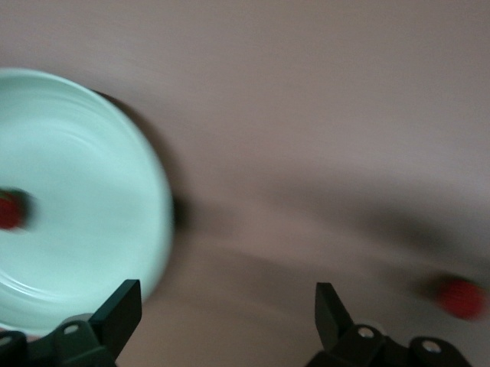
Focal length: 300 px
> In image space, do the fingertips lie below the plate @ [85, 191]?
Yes.
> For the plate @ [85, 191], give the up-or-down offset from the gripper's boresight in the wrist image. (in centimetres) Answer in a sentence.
Nudge it 5.2 cm up.
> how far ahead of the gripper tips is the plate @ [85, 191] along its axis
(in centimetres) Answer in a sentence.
That'd be 7.1 cm.
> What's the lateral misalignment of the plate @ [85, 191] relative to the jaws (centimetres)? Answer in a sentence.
I'd say 11.7 cm to the left.
